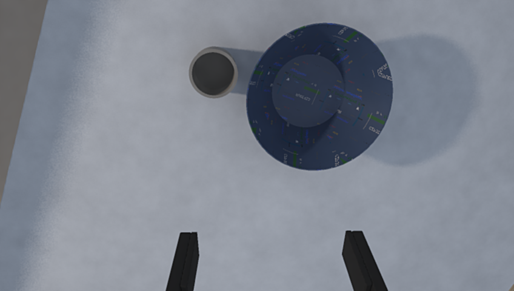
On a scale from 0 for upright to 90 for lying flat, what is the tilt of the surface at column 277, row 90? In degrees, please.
90
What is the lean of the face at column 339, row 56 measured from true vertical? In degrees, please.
31
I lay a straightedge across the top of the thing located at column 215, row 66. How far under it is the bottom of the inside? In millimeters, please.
42
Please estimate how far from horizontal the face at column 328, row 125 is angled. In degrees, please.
59
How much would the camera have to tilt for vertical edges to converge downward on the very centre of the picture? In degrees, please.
20
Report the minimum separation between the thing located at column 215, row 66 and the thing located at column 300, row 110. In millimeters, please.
19
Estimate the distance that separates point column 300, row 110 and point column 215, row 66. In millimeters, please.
123
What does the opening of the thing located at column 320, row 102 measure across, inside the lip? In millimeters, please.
166
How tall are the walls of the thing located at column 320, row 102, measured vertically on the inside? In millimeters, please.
61
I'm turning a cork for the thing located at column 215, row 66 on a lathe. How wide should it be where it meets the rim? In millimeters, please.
48
